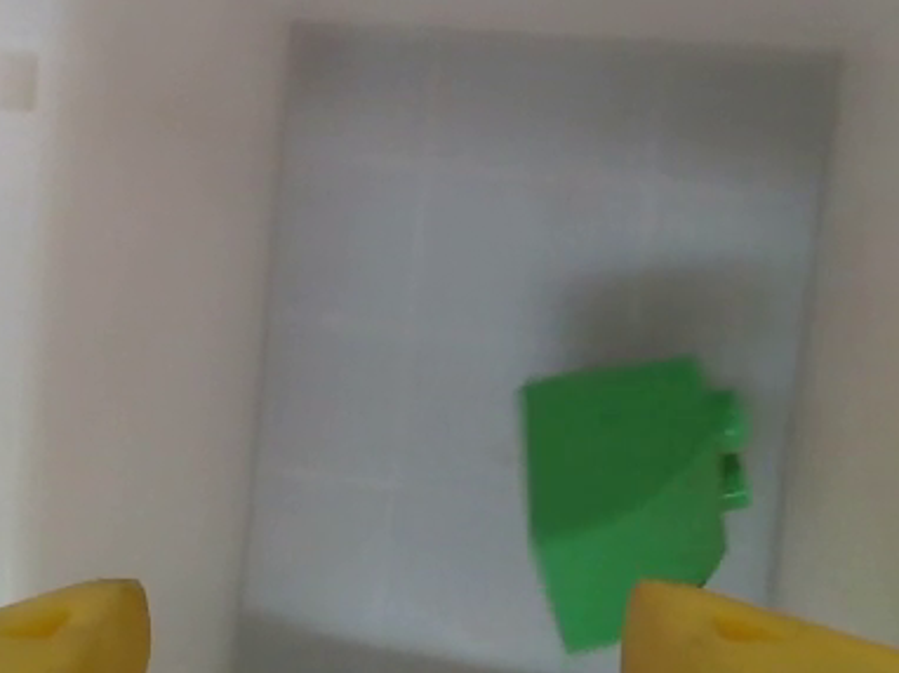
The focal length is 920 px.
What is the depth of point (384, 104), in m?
0.174
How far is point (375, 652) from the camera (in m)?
0.180
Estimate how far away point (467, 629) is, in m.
0.177
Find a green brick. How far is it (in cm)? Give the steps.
Location: (629, 495)
Opposite edges: (527, 518), (746, 490)
Apparent size = √((746 - 527)² + (518 - 490)²) = 221 px
True size ≈ 3.6 cm
Depth = focal length · true size / apparent size = 920 · 3.6 / 221 = 15.0 cm
